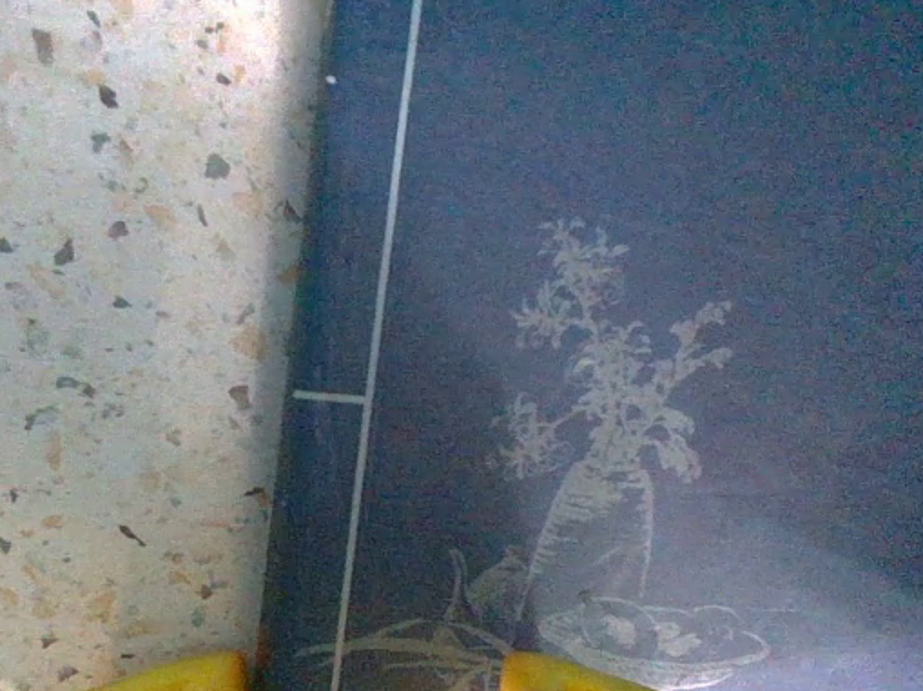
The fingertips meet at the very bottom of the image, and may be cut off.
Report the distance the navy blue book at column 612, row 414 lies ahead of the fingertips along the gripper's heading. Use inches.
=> Around 0.5 inches.
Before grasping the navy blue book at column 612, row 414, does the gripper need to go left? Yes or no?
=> No.
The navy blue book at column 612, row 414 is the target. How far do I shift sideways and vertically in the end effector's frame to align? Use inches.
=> 1.2 inches right, then 1.4 inches up.
